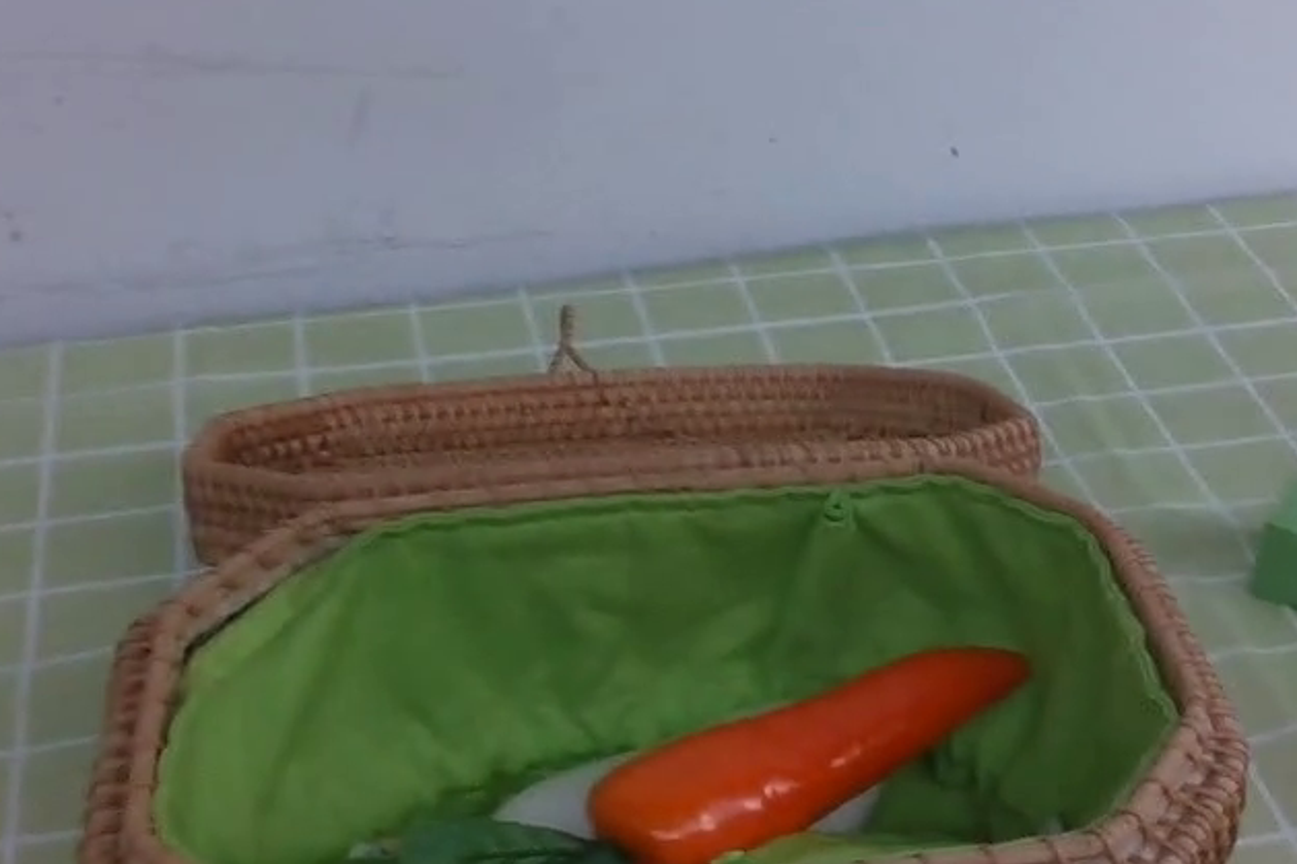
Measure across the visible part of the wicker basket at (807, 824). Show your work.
True size ≈ 25.7 cm
Opposite edges: (85, 824), (1238, 824)
Size in the image = 1238 − 85 = 1153 px
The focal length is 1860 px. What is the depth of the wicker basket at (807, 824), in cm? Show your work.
Distance = focal length × true size ÷ size in the image = 1860 × 25.7 ÷ 1153 = 41.5 cm
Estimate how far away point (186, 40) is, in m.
0.73
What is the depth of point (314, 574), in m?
0.49
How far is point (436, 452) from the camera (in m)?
0.61
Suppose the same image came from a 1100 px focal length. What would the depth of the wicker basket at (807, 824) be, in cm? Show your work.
Distance = focal length × true size ÷ size in the image = 1100 × 25.7 ÷ 1153 = 24.5 cm
